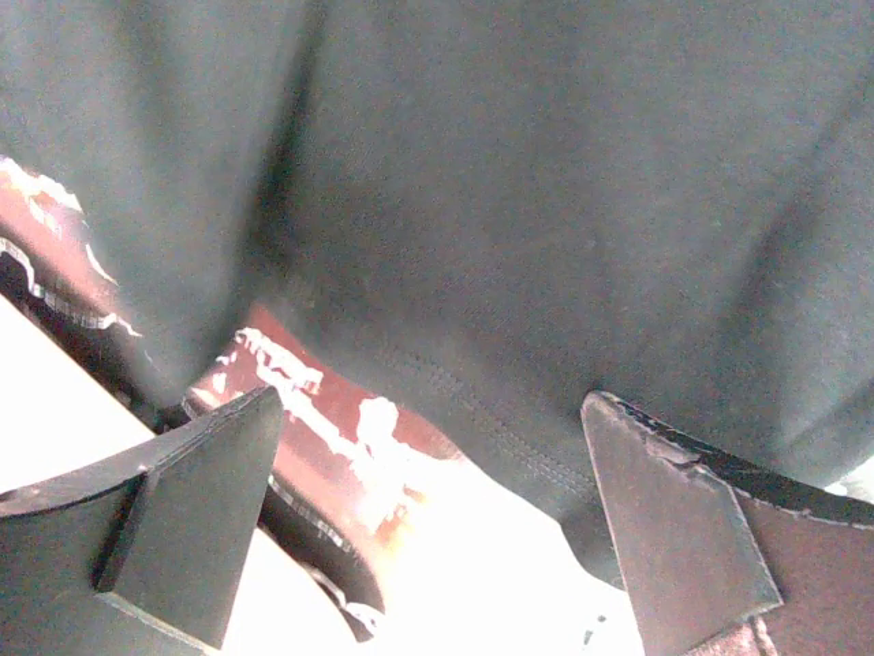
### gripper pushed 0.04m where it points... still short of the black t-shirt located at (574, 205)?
no

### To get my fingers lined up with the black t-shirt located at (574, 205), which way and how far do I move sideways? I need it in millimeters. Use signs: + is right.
34

